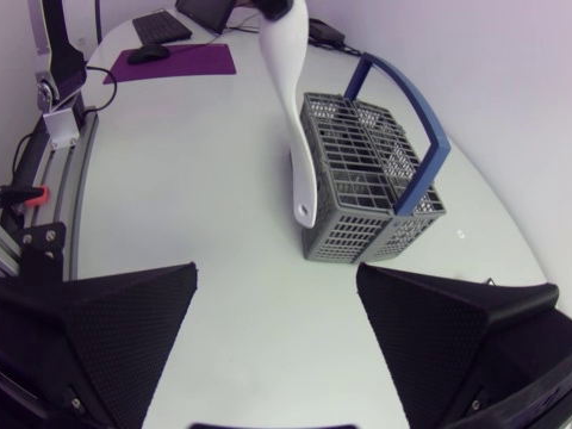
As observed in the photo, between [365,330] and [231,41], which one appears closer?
[365,330]

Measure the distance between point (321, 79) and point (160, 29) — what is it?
2.060 ft

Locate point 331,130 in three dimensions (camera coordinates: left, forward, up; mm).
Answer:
(-58, 323, 104)

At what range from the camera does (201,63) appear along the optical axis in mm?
620

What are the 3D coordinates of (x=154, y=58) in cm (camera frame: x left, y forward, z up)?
(36.1, 59.0, 42.4)

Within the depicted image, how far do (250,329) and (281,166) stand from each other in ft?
0.864

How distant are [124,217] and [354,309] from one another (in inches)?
12.72

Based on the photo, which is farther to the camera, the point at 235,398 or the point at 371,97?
the point at 371,97

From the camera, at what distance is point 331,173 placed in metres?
0.274

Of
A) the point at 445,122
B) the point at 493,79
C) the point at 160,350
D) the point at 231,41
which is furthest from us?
the point at 231,41

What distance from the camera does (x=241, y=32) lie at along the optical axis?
33.22 inches

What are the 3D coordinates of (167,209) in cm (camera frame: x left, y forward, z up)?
(16.1, 34.4, 0.6)

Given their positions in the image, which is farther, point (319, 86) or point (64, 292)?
point (319, 86)

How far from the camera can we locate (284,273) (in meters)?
0.328

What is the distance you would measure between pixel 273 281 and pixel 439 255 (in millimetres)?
281

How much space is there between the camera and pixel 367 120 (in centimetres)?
36.3

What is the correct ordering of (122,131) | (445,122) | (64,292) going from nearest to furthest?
(64,292), (122,131), (445,122)

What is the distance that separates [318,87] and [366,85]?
19.5cm

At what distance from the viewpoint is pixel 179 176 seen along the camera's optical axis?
38.1cm

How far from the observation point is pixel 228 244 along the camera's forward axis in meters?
0.335

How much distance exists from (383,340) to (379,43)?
1.050 meters

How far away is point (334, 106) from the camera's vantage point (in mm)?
364

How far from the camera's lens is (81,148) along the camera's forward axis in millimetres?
329
